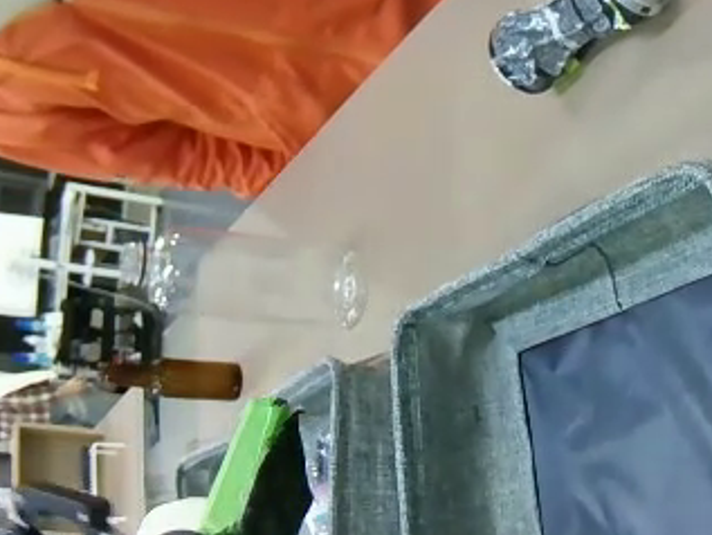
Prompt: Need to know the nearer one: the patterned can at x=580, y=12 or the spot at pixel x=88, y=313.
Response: patterned can at x=580, y=12

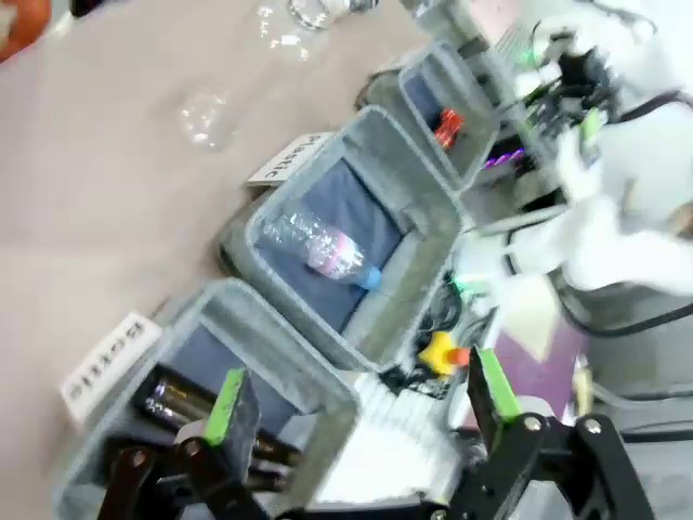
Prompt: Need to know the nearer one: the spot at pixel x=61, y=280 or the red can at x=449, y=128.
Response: spot at pixel x=61, y=280

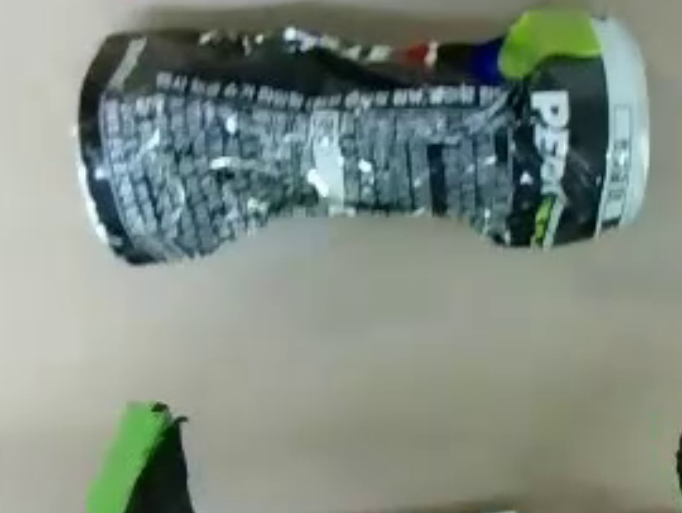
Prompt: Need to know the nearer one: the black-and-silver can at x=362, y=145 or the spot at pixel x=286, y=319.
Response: black-and-silver can at x=362, y=145

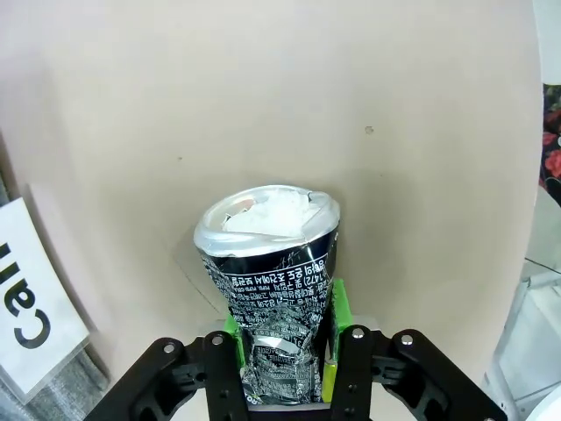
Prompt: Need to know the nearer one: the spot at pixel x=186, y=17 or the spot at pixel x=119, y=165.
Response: spot at pixel x=186, y=17

